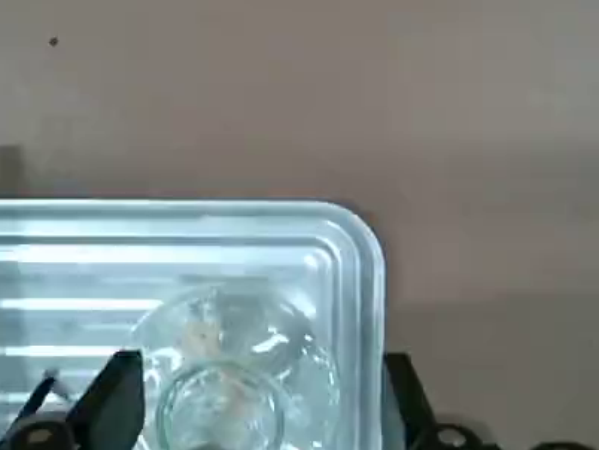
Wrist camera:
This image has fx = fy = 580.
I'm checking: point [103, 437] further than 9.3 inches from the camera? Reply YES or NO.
NO
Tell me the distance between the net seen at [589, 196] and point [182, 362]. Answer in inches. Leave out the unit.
Not in this picture
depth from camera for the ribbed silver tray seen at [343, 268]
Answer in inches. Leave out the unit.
9.3
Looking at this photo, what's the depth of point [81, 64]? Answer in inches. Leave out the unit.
9.0
